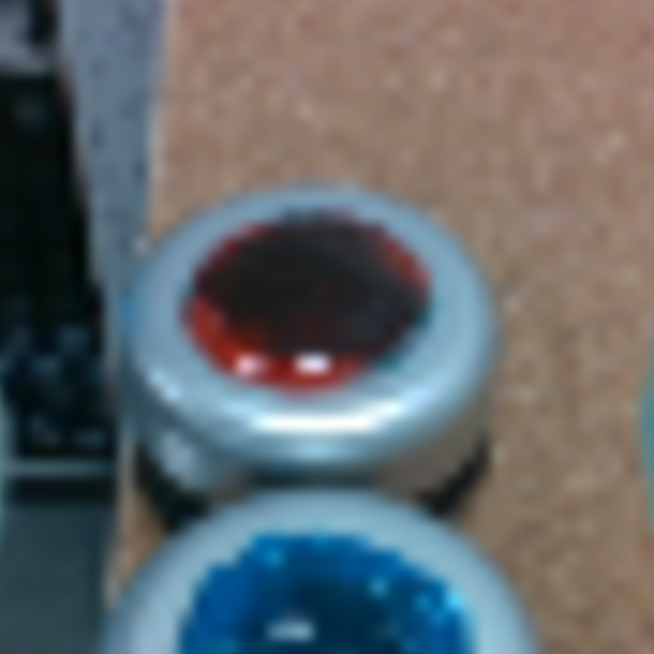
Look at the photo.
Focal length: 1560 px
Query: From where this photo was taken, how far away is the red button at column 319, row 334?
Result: roughly 26.2 cm
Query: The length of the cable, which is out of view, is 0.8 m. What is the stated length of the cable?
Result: 0.8 m
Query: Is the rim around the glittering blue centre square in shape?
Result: No, the rim is rounded rather than square.
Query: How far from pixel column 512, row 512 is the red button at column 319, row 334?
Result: roughly 5.5 cm
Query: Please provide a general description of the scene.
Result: Two round objects with silvery rims are seen close up against a speckled brown surface. One has a dark centre with red around its edge, and the nearer one has a glittering blue centre. A dark area is visible along the left side, and the image is rather blurry.
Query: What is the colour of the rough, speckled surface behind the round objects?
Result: Brown or tan
